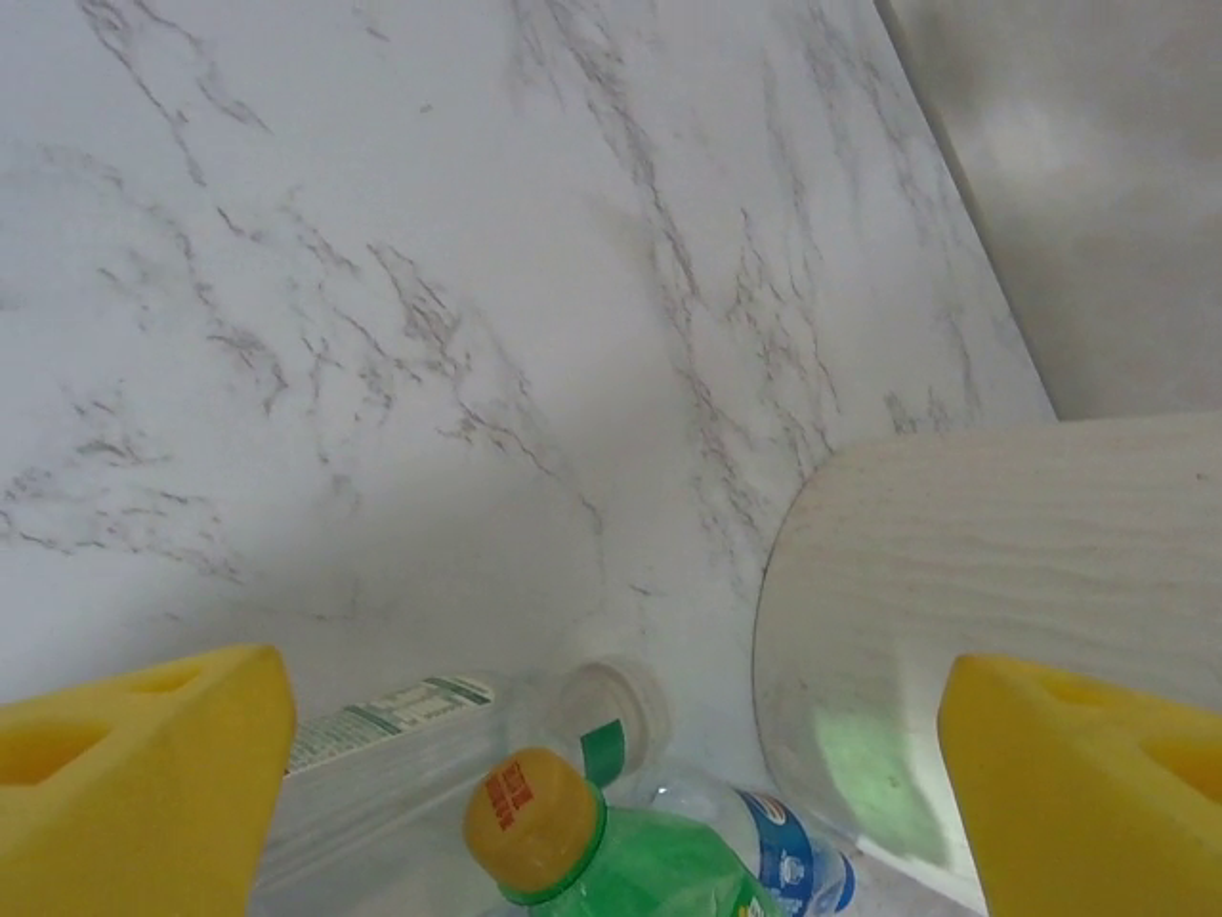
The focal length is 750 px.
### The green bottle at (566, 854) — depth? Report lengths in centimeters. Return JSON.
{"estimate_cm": 17.1}

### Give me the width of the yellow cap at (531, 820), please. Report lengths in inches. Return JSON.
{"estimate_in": 1.2}

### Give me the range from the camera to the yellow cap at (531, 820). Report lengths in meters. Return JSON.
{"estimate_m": 0.170}

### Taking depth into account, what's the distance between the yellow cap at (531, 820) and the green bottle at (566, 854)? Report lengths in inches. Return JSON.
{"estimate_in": 0.5}

